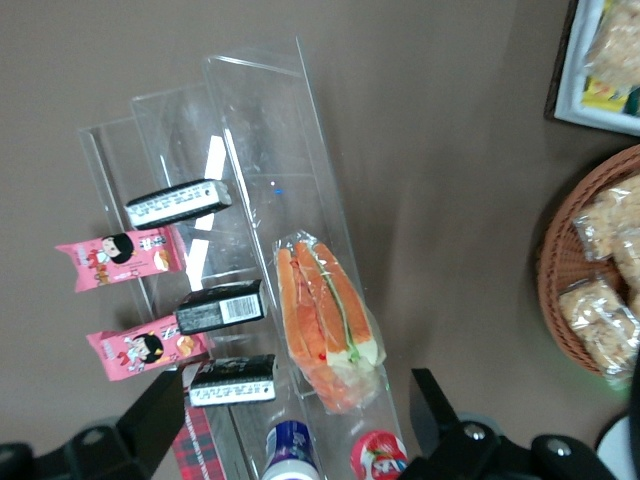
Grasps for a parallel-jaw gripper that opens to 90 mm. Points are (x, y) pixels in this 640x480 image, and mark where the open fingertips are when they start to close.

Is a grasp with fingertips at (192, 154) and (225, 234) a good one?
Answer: Yes

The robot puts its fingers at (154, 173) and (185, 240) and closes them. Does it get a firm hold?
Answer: Yes

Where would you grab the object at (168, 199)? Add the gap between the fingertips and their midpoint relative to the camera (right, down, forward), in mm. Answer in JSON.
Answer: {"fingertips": [[174, 175], [194, 230]], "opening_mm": 51, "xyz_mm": [-123, -33, 339]}

